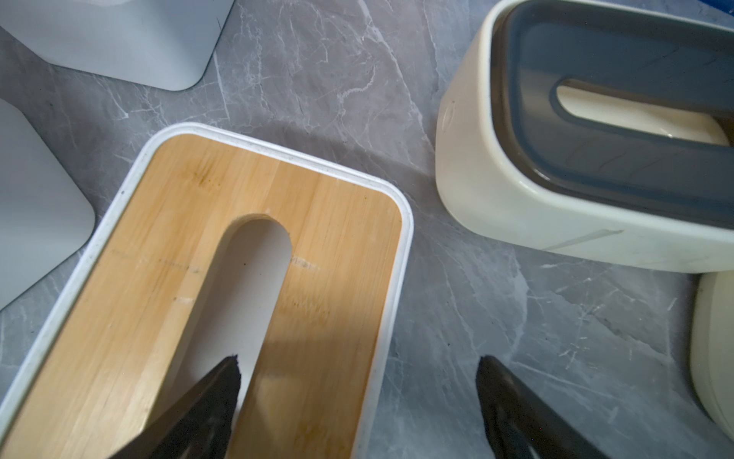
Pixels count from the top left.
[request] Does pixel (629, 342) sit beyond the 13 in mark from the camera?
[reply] No
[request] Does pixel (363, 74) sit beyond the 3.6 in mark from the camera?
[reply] Yes
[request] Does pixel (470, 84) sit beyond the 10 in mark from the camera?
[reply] No
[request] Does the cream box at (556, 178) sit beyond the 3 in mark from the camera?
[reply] Yes
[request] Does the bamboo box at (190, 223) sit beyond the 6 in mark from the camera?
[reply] No
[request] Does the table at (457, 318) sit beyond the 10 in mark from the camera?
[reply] No
